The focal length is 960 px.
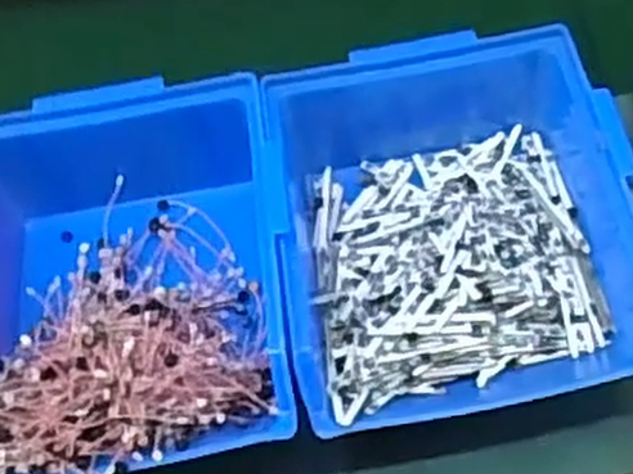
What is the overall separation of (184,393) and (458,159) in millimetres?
150

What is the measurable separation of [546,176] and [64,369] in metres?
0.198

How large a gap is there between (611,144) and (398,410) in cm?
11.9

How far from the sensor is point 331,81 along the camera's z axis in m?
0.364

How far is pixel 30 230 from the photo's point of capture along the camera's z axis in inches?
16.32

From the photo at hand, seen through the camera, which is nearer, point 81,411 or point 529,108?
point 81,411

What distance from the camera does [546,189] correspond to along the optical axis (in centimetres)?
38.4

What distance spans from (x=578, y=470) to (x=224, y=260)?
0.159 m

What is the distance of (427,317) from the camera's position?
0.356 meters

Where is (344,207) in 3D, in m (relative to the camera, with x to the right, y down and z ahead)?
(0.012, -0.012, 0.399)

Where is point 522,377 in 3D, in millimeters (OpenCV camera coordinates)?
(75, 51, 343)

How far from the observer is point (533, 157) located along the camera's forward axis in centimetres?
39.7

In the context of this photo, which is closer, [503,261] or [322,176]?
[503,261]

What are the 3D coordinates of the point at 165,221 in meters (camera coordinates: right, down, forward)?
(-0.062, -0.007, 0.406)

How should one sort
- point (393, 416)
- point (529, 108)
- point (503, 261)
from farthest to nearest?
point (529, 108), point (503, 261), point (393, 416)

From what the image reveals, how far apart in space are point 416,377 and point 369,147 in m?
0.114

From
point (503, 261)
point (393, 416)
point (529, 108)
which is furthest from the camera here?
point (529, 108)

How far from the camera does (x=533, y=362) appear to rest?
0.347 m

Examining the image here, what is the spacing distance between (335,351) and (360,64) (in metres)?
0.108

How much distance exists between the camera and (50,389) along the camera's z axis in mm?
333

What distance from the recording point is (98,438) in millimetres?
330

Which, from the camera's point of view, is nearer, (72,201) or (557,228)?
(557,228)

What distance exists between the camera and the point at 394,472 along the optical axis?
352 mm
